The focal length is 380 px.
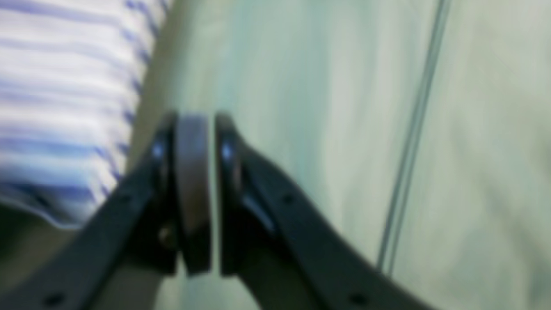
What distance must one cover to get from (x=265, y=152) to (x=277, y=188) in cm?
13.7

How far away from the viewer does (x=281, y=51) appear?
0.239m

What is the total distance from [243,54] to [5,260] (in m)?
0.173

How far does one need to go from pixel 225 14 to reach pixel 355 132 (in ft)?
0.348

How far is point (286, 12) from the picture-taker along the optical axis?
245 mm

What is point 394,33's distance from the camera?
26.5 cm

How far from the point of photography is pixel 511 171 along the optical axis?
0.896ft

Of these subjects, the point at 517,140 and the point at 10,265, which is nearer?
the point at 10,265

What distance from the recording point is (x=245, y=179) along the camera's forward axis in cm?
9.1

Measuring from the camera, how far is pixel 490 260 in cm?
25.6

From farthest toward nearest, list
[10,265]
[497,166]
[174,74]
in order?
1. [497,166]
2. [174,74]
3. [10,265]

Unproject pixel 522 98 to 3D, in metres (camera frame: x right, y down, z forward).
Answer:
(0.161, -0.037, 0.286)

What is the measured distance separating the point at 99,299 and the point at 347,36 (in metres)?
0.233

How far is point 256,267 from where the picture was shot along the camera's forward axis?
89 mm

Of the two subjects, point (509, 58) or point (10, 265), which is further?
point (509, 58)

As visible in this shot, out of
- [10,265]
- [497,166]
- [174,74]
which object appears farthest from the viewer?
[497,166]

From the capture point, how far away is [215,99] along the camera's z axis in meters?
0.220

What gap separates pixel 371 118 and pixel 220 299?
140 mm

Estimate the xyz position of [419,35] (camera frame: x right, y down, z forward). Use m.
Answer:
(0.091, -0.077, 0.271)

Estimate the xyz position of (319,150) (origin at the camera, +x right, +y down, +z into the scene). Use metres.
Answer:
(0.025, -0.002, 0.234)

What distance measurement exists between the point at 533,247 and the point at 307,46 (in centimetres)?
19.0

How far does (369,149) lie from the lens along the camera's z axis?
244 mm
